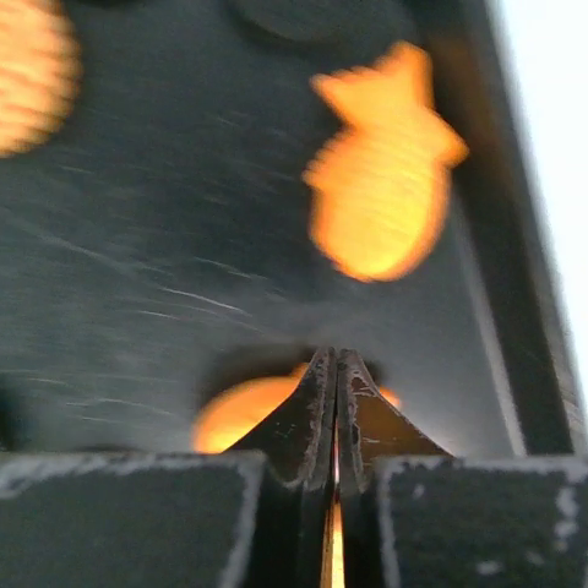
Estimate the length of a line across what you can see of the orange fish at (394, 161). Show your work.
True span ≈ 4.5 cm
Opposite edges: (314, 194), (458, 136)
Span in pixels = sqrt((458 - 314)^2 + (194 - 136)^2) = 155 px
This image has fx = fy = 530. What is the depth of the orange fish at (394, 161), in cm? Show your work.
Distance from the camera = focal length * true span / span in pixels = 530 * 4.5 / 155 = 15.4 cm
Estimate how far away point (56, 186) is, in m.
0.136
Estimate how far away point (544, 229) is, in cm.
16.9
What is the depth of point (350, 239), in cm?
14.9
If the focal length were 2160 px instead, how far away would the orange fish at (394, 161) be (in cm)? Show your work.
Distance from the camera = focal length * true span / span in pixels = 2160 * 4.5 / 155 = 62.7 cm
